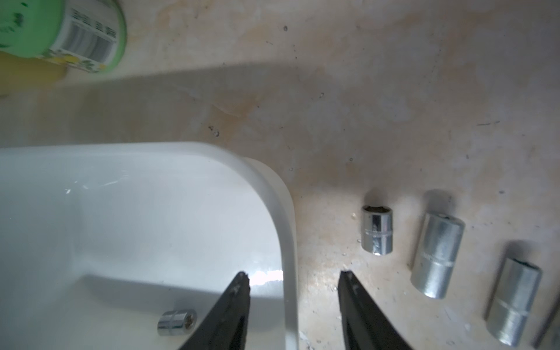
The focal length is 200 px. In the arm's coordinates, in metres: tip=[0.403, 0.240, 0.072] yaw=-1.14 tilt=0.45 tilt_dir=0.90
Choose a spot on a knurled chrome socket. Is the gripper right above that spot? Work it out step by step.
Knurled chrome socket: at (376, 216)
Where the gripper would land: (288, 283)
Gap right in the image ≈ 0.047 m
Gap up in the image ≈ 0.023 m
Image right, in the arm's axes = (cos(yaw), sin(yaw)) = (cos(-1.14), sin(-1.14)) = (0.418, -0.909)
Image up, in the arm's axes = (-sin(yaw), cos(yaw)) = (0.909, 0.418)
Move = gap right · image right + gap up · image up = 0.047 · (0.418, -0.909) + 0.023 · (0.909, 0.418) = (0.041, -0.033) m
Goal = tip + move = (0.403, 0.240) + (0.041, -0.033) = (0.444, 0.207) m
Length of the move = √(0.041² + (-0.033)²) = 0.053 m
Lined up (within 0.02 m)? 0.053 ≥ 0.02, so no
